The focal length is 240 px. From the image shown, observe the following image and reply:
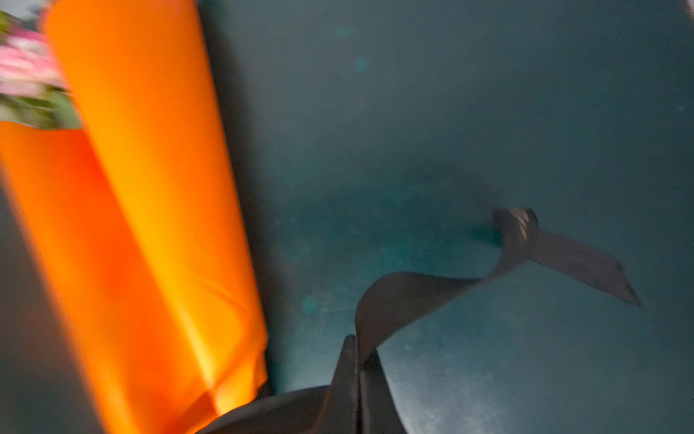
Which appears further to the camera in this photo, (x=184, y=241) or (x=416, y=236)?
(x=416, y=236)

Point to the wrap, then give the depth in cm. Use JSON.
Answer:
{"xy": [150, 188], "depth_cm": 16.9}

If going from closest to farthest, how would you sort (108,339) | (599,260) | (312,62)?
1. (108,339)
2. (599,260)
3. (312,62)

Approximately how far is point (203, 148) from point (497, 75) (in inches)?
10.74

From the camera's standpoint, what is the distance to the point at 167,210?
171mm

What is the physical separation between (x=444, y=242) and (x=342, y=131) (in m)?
0.137

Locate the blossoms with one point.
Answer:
(26, 63)

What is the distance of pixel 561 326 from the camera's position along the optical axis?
0.611 ft

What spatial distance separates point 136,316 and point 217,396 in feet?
0.261

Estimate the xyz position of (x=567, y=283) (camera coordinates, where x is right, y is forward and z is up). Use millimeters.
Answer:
(168, 191, -52)

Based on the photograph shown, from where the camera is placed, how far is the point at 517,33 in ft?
0.786

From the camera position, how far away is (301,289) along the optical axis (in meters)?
0.215

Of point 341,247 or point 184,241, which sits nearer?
point 184,241

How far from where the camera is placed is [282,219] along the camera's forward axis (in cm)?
23.0

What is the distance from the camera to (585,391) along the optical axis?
176 millimetres

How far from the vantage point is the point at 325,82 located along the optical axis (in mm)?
254

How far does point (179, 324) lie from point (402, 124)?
23.6 cm

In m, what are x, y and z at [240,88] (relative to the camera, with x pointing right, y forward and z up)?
(-0.124, 0.264, 0.126)

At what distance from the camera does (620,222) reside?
7.69 inches
